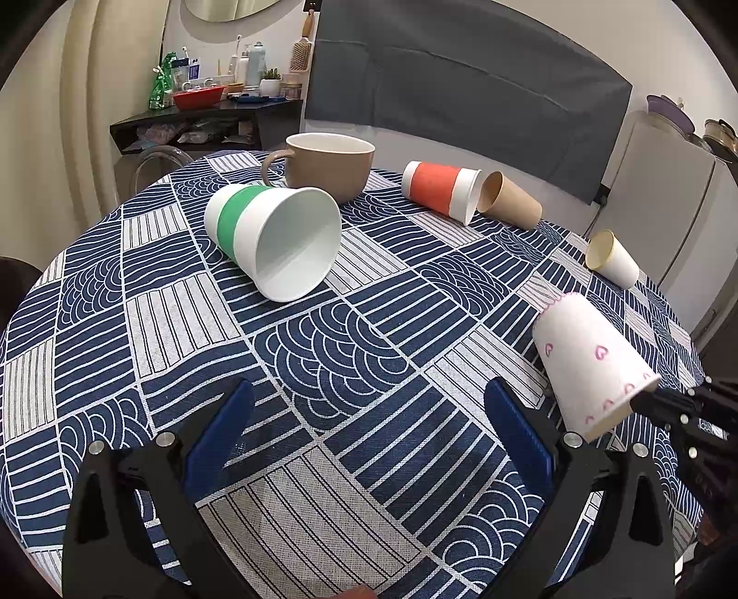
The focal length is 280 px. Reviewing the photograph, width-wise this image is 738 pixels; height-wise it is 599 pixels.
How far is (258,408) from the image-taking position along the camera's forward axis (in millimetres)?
131

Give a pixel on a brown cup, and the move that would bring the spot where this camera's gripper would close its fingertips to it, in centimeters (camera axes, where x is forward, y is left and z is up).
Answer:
(510, 205), offset (22.0, -20.1, 17.0)

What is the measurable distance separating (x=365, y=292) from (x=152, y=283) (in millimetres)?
169

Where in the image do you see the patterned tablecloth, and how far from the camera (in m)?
(323, 350), 0.166 m

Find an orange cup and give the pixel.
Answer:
(441, 189)

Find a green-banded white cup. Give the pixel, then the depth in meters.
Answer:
(272, 240), 0.224 meters

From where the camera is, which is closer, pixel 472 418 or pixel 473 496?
pixel 473 496

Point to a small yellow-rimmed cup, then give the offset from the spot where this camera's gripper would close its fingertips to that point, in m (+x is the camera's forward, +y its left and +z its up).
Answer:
(611, 261), offset (0.181, -0.370, 0.096)

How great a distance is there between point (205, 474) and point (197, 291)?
14.8 cm

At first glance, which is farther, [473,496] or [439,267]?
[439,267]

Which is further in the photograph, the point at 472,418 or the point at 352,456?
the point at 472,418

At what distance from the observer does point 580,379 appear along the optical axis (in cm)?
12.8

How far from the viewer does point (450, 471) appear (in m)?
0.123

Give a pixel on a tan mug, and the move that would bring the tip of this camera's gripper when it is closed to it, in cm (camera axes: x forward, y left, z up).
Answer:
[328,164], offset (12.5, 3.9, 16.9)

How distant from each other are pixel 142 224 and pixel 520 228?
0.510 metres

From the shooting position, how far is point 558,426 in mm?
149

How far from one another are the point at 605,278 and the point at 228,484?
1.799 ft

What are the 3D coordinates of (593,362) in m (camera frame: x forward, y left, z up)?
(0.123, -0.130, -0.036)

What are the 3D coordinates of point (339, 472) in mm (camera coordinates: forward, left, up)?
(116, 13, -80)

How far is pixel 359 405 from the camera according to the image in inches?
5.68

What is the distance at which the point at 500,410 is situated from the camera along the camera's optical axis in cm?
9.5

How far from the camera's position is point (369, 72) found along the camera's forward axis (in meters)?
0.705

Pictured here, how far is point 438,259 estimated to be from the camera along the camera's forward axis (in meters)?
0.267
